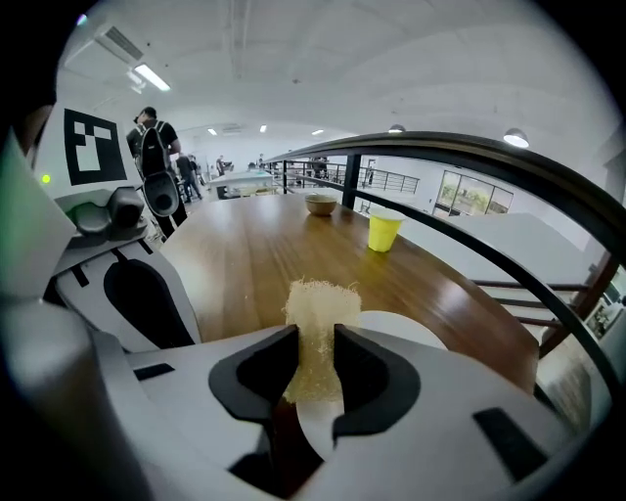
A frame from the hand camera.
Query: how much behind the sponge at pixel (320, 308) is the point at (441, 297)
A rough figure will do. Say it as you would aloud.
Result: eight centimetres
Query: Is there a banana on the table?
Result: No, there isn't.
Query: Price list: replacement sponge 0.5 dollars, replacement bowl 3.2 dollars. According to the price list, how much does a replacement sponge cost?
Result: 0.5 dollars
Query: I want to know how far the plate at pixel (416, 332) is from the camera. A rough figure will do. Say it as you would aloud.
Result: fourteen centimetres
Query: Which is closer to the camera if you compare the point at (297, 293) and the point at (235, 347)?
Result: the point at (235, 347)
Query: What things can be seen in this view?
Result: There is a table with a cup, a bowl and a plate, a sponge held in the gripper, a railing, and a person wearing a backpack.
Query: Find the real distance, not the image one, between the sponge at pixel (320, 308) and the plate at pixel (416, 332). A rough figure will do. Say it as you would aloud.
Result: twelve centimetres
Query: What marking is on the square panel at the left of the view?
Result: It has a blocky black and white pattern, like a fiducial marker.
